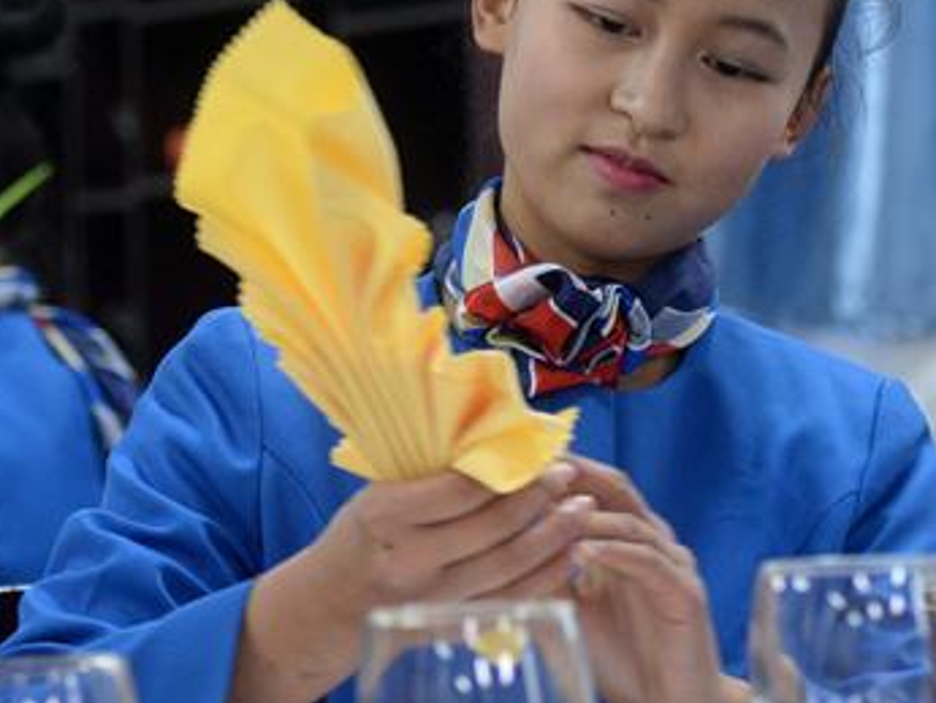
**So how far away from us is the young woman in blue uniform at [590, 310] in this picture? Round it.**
It's about 2.2 m away.

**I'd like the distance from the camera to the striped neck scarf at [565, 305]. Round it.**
2.2 m or so.

